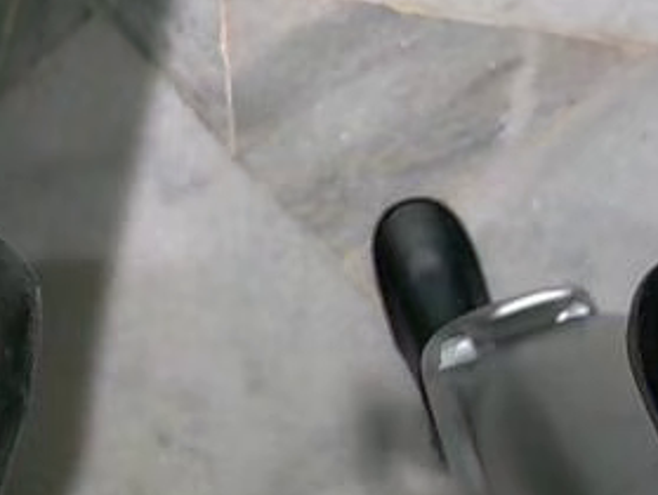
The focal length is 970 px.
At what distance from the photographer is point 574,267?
65.3 cm

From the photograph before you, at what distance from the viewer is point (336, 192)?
2.142 feet

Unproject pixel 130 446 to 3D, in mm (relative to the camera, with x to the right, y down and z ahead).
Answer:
(-142, 143, 687)

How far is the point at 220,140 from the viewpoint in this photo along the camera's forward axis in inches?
25.69

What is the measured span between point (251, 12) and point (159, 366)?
0.253m

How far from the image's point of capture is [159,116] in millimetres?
653

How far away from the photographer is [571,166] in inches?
25.36

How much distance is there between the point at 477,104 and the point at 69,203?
0.288 m

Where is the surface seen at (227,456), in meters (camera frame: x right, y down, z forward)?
(-0.072, 0.147, 0.682)

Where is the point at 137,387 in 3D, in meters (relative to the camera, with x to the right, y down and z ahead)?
(-0.136, 0.099, 0.680)

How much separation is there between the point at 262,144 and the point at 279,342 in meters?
0.137

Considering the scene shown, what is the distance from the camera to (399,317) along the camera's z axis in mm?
647

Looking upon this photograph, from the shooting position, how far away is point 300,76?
25.36 inches

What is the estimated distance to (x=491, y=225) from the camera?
2.136ft

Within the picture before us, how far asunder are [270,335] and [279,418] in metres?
0.059

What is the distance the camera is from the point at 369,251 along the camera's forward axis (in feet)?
2.154

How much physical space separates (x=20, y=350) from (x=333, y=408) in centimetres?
59.0

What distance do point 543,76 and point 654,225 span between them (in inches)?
4.84
